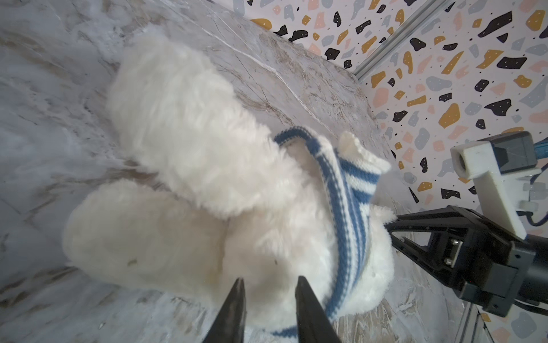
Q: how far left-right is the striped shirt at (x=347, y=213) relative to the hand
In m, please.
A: right: 0.043 meters
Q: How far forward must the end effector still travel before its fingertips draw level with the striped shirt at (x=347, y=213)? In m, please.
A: 0.023 meters
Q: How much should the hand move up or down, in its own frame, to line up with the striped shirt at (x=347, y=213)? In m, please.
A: up: 0.026 meters
